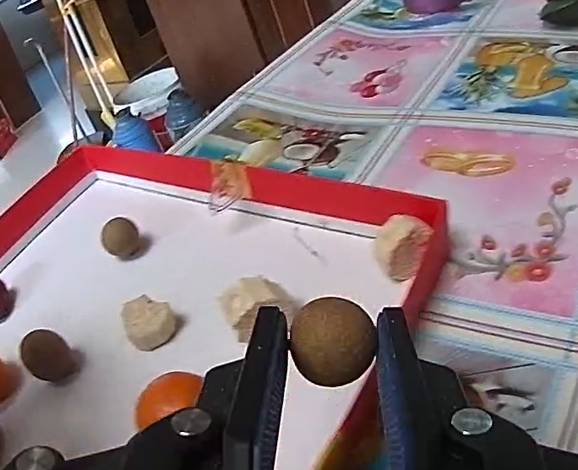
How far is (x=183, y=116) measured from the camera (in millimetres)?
1642

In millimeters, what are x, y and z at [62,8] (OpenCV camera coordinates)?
(-931, -879, 1807)

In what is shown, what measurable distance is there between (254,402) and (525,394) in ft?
0.400

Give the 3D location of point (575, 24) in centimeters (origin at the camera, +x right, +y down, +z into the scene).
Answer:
(24.2, -17.6, 36.6)

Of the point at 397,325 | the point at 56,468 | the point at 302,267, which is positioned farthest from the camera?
the point at 302,267

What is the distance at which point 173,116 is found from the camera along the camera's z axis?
1647 millimetres

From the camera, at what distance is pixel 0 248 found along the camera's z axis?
0.305 meters

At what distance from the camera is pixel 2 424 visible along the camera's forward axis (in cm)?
20.9

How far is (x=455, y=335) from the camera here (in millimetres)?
197

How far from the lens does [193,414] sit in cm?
8.4

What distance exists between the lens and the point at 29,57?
3.615 meters

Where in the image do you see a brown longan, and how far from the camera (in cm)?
(333, 341), 11.3 cm

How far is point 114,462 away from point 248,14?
4.991 ft

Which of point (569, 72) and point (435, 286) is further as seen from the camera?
point (569, 72)

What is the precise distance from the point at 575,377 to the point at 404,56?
32.1cm

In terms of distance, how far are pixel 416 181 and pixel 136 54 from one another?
6.691ft

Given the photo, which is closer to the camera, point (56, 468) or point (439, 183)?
point (56, 468)

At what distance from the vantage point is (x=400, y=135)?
0.318 m
